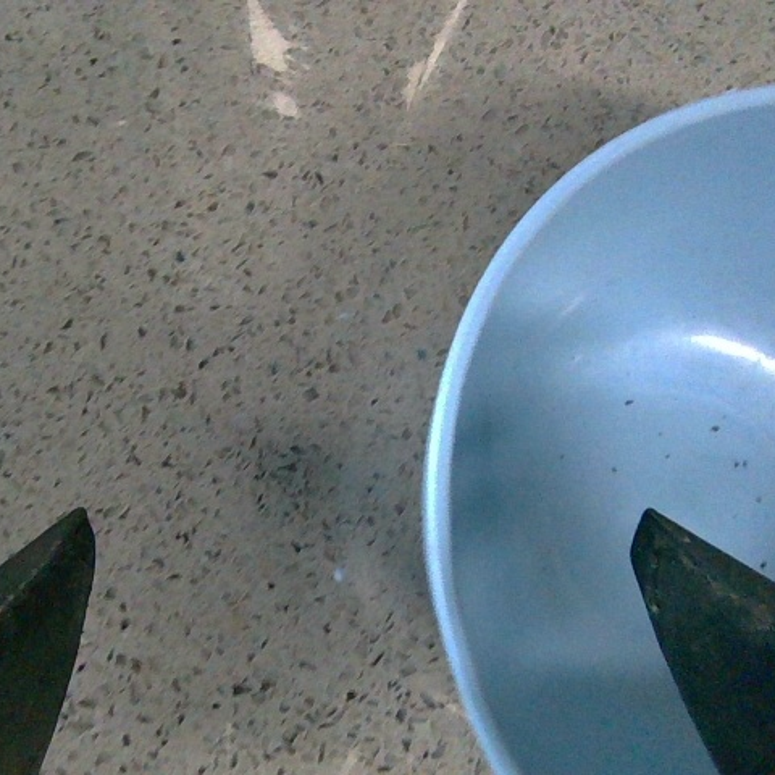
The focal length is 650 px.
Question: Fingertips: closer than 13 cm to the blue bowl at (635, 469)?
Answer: yep

